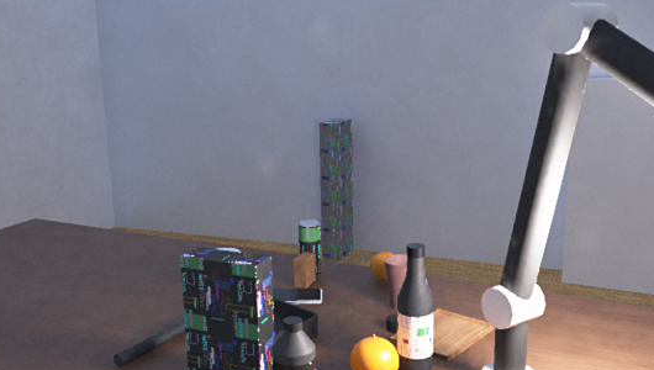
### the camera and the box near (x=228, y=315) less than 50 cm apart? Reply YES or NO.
NO

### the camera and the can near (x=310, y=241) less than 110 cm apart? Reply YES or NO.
NO

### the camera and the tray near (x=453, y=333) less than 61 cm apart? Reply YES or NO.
NO

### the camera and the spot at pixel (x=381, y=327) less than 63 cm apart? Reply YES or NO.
NO

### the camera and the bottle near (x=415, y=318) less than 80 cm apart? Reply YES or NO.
NO

